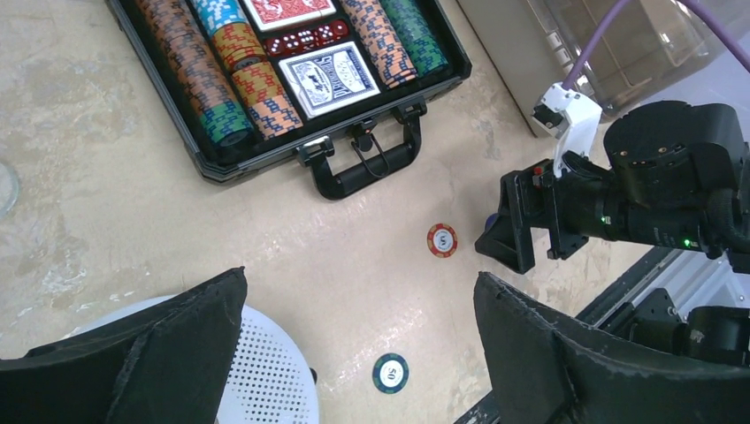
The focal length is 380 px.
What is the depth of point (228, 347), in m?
0.128
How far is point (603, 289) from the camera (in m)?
0.540
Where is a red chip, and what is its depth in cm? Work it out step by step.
Location: (441, 234)
Endpoints: (442, 223), (442, 257)
Size in the image = 257 - 223 = 34 px
Physical size ≈ 3.9 cm
Distance from the camera = focal length × physical size / size in the image = 380 × 3.9 / 34 = 43.6 cm
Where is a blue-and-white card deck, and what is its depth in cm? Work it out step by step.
Location: (329, 77)
Endpoints: (319, 50), (340, 108)
Size in the image = √((340 - 319)² + (108 - 50)²) = 62 px
Physical size ≈ 6.7 cm
Distance from the camera = focal length × physical size / size in the image = 380 × 6.7 / 62 = 41.1 cm
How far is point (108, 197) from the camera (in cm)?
32.2
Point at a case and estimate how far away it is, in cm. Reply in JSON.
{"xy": [227, 167], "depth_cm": 31.7}
